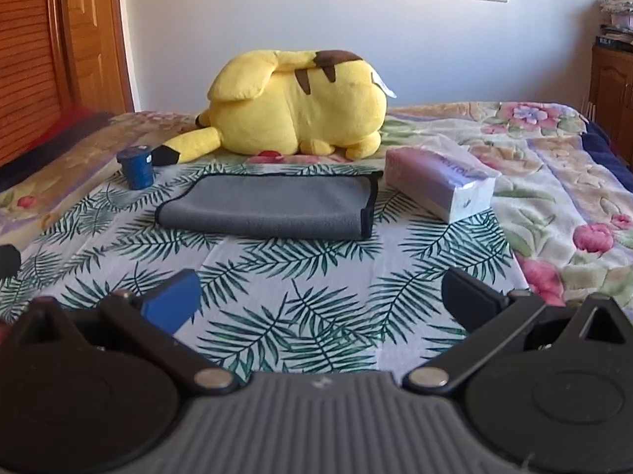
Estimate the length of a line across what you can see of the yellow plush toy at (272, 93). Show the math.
Physical size ≈ 20.9 cm
Edge pixels: (271, 50), (274, 151)
Size in pixels = sqrt((274 - 271)^2 + (151 - 50)^2) = 101 px
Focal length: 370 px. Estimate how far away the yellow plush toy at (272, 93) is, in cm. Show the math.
Distance = focal length * physical size / size in pixels = 370 * 20.9 / 101 = 76.6 cm
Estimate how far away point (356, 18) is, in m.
1.53
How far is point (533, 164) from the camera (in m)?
0.64
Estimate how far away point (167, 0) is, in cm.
159.9
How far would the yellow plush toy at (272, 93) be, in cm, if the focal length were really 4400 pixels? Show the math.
Distance = focal length * physical size / size in pixels = 4400 * 20.9 / 101 = 910.5 cm
